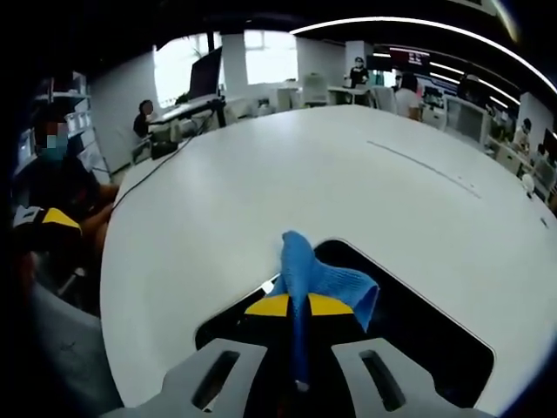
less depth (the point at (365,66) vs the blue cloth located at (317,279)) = The blue cloth located at (317,279)
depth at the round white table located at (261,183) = 26 cm
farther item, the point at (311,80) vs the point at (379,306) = The point at (311,80)
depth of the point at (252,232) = 19 cm
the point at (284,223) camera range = 20 cm
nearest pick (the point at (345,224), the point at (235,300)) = The point at (235,300)
